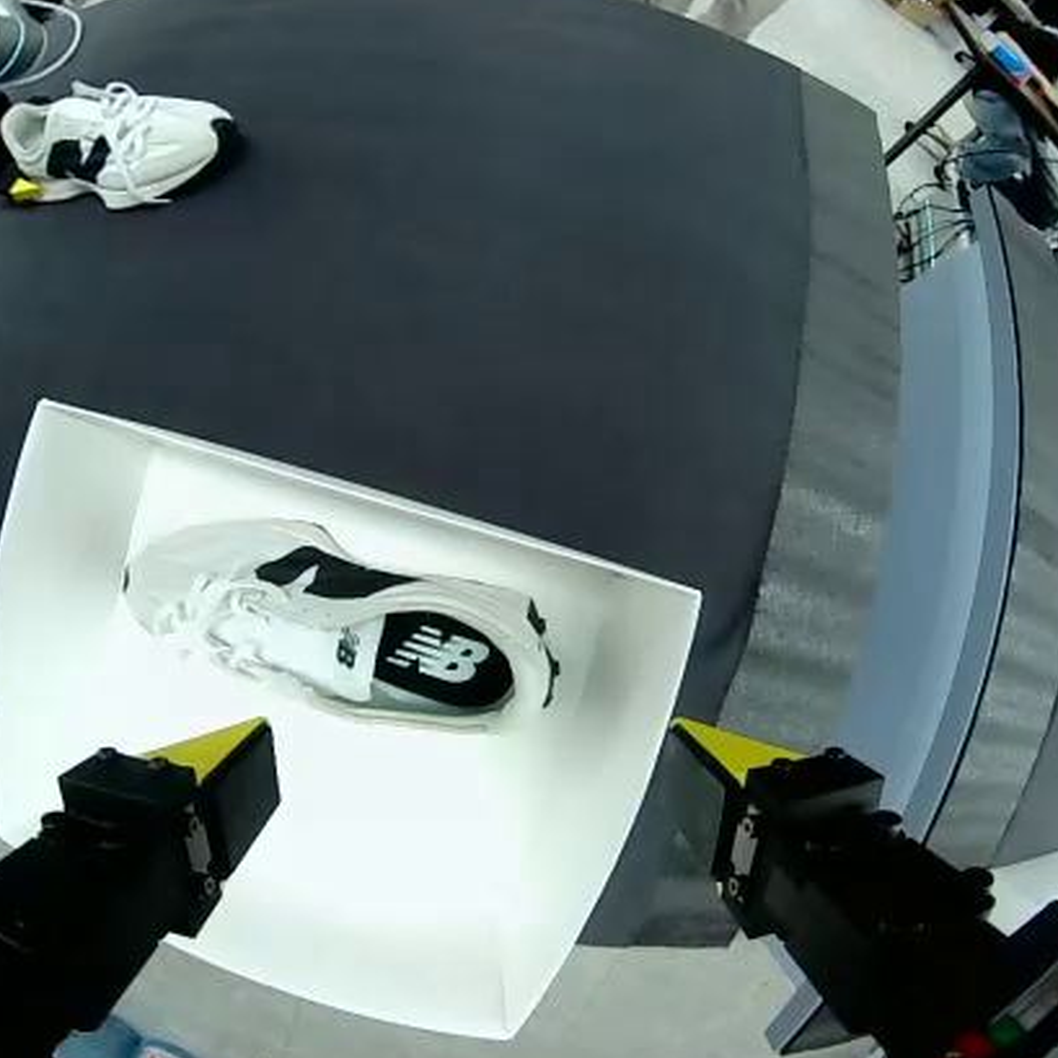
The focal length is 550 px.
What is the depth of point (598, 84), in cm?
39.9
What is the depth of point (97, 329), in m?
0.383
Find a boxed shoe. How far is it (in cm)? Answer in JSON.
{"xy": [337, 624], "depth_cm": 28.5}
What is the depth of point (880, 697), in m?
0.397
